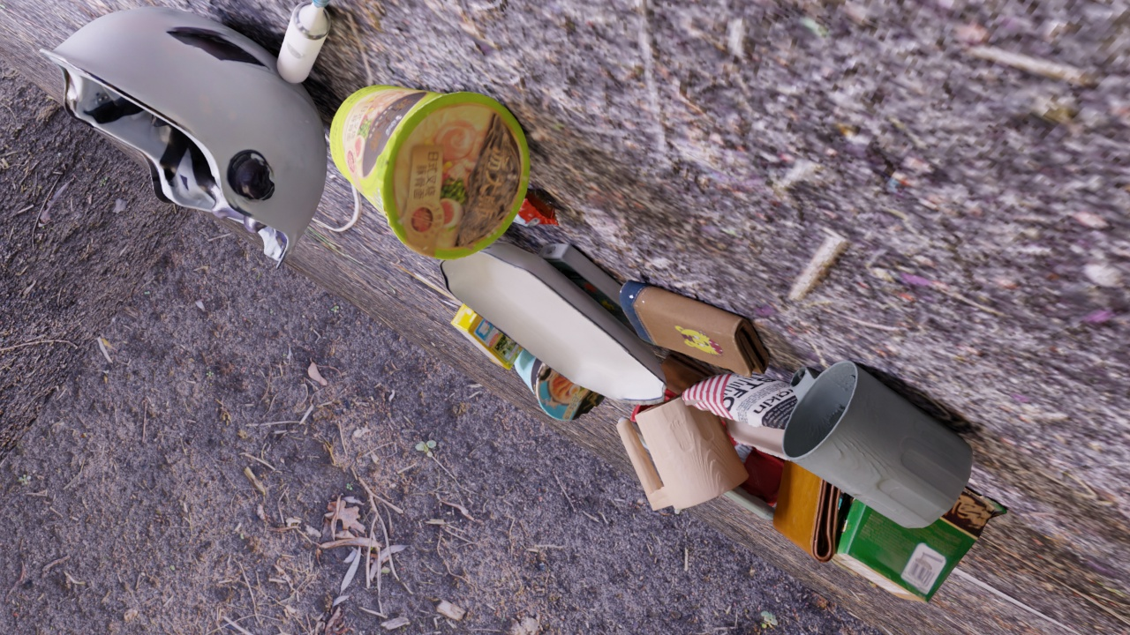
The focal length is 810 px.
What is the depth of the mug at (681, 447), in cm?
85.0
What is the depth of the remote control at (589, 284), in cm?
76.5
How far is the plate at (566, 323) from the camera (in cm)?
80.2
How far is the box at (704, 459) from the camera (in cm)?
95.0
